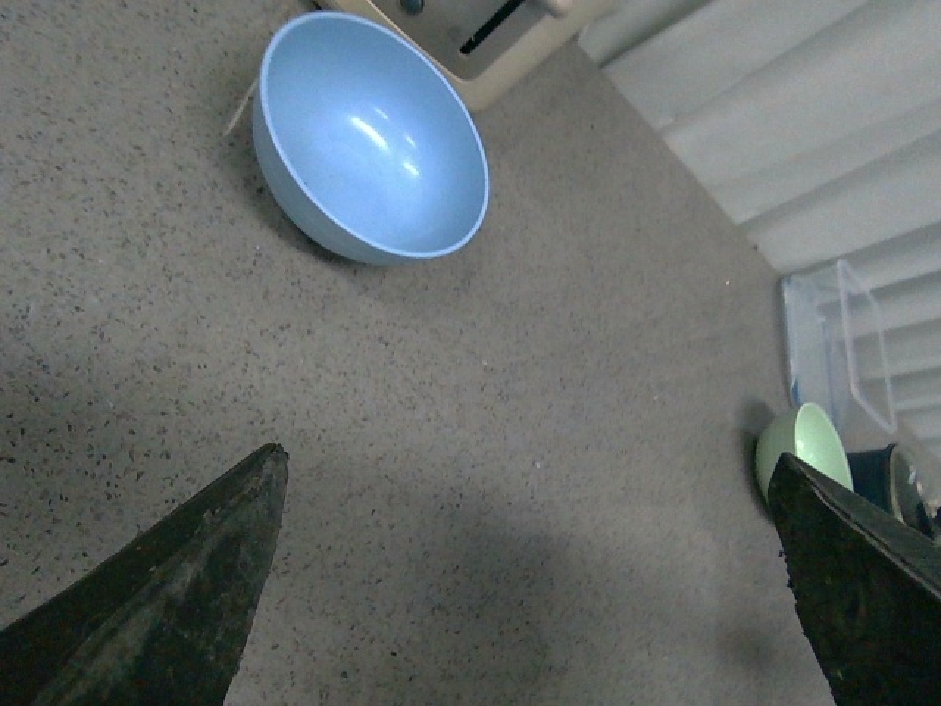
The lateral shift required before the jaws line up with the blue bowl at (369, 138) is 7.0 centimetres to the left.
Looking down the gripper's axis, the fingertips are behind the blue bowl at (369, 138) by 29.2 centimetres.
